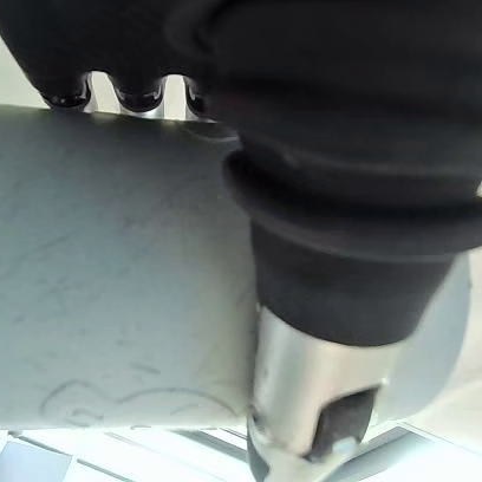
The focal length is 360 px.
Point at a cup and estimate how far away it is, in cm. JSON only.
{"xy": [34, 271], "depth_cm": 7.8}
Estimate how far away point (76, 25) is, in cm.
6.1
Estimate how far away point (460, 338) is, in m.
0.099
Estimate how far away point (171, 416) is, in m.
0.091
